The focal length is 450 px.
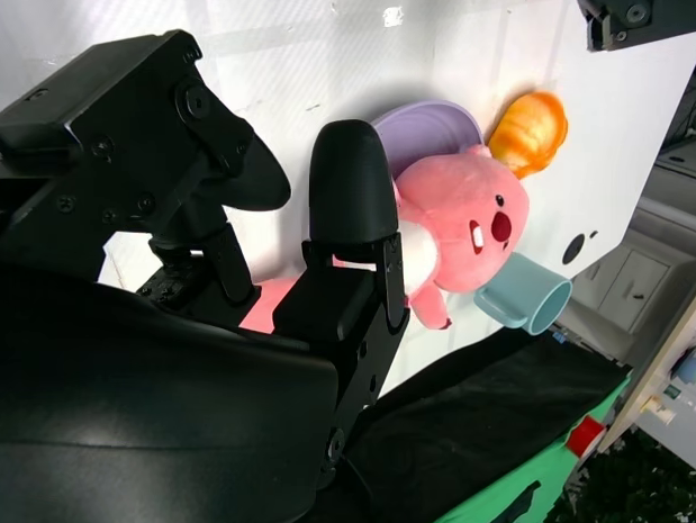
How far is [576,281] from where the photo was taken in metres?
2.240

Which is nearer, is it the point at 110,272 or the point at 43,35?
the point at 43,35

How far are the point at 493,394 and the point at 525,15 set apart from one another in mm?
828

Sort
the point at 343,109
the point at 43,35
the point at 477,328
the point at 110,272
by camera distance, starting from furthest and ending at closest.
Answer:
the point at 477,328, the point at 343,109, the point at 110,272, the point at 43,35

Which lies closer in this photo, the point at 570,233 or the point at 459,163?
the point at 459,163

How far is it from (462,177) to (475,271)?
2.76 inches

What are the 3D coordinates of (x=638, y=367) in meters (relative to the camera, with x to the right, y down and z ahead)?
(1.379, 0.503, 2.081)

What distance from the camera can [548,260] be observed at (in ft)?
2.251

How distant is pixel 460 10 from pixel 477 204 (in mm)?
148

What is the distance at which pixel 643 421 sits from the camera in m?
2.416

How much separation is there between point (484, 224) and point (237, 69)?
7.55 inches

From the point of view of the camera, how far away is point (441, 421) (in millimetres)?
936

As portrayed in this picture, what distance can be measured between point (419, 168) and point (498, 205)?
6.4cm

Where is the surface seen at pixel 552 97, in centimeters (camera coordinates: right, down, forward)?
(19.2, -15.4, 41.4)

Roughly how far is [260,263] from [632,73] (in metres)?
0.526

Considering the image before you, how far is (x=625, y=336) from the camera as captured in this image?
209.6cm

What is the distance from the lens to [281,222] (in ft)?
1.081

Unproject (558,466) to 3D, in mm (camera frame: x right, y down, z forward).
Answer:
(522, 508, 1087)

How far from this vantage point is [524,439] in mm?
931

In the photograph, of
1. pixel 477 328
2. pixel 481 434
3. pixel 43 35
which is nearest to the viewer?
pixel 43 35

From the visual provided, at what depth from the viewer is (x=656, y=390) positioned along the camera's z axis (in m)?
2.212

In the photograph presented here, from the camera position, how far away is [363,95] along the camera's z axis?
0.316 meters

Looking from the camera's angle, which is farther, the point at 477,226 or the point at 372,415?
the point at 372,415
